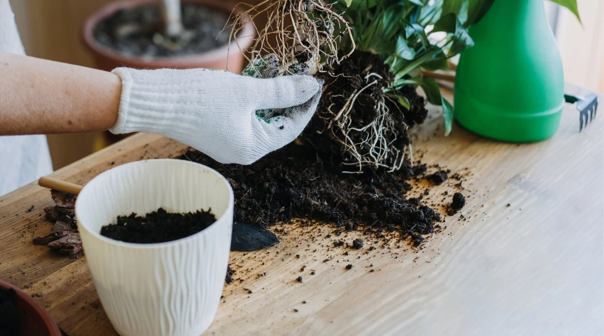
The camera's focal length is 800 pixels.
If I'm looking through this camera, how far away is the tangled root located at x=366, y=117?
The tangled root located at x=366, y=117 has a depth from the camera of 94.9 cm.
Who is nearer to the camera, point x=504, y=149 or the white knitted glove?
Out of point x=504, y=149 and the white knitted glove, closest to the camera is the white knitted glove.
am i right that point x=357, y=223 is further from camera than point x=175, y=279
Return a boolean.
true
